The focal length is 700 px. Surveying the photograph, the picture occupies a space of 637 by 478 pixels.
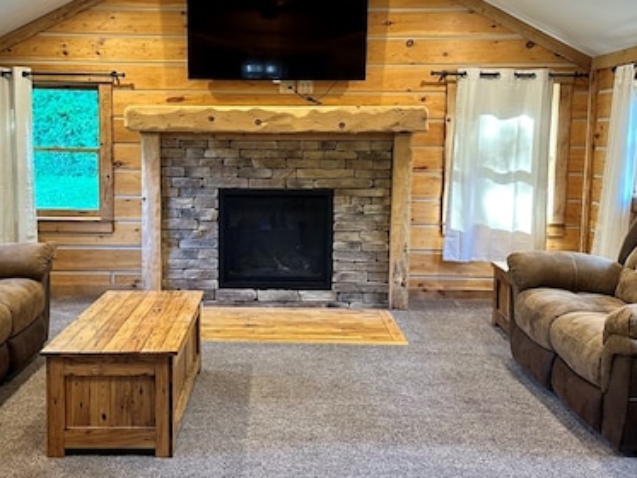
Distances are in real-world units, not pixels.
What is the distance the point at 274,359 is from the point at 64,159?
2.84 metres

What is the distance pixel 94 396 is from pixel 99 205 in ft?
10.8

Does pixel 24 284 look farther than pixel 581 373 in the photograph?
Yes

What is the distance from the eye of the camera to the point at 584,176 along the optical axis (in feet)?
20.3

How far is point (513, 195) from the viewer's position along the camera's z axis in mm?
6015

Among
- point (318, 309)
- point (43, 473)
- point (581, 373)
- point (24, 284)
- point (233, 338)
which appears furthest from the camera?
point (318, 309)

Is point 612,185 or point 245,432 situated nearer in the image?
point 245,432

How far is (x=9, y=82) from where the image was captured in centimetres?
559

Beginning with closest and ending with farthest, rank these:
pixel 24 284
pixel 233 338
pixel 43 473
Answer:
pixel 43 473
pixel 24 284
pixel 233 338

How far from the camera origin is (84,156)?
592 centimetres

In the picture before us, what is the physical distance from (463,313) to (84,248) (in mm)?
3241

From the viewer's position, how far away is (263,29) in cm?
565

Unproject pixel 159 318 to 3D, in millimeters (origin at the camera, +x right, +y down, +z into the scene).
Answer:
(-801, 399, 3490)

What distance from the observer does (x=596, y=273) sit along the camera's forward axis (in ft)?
14.7

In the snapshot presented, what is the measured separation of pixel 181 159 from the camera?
18.9ft

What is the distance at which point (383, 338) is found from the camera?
16.2ft

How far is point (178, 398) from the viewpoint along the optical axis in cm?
335

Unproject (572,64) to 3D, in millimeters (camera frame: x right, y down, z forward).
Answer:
(2120, -1472, 6062)

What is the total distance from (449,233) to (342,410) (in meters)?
2.83

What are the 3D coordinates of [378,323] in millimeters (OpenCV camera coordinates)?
(440, 634, 5369)

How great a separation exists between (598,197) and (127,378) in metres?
4.43

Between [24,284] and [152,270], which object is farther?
[152,270]

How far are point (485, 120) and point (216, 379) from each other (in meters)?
3.29
